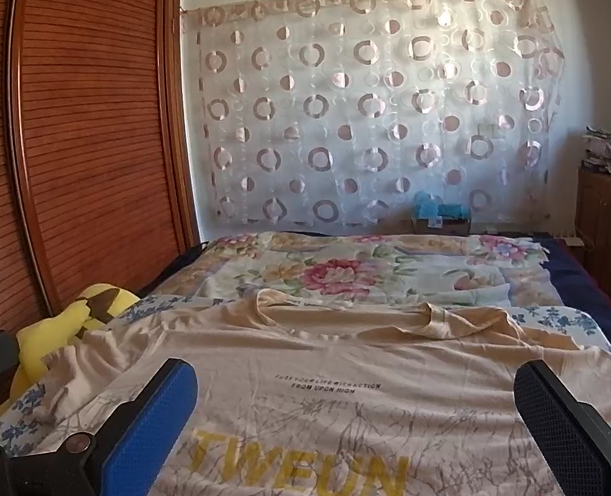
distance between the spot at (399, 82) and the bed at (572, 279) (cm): 141.7
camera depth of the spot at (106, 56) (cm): 97.0
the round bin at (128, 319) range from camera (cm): Not found.
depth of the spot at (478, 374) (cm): 31.4
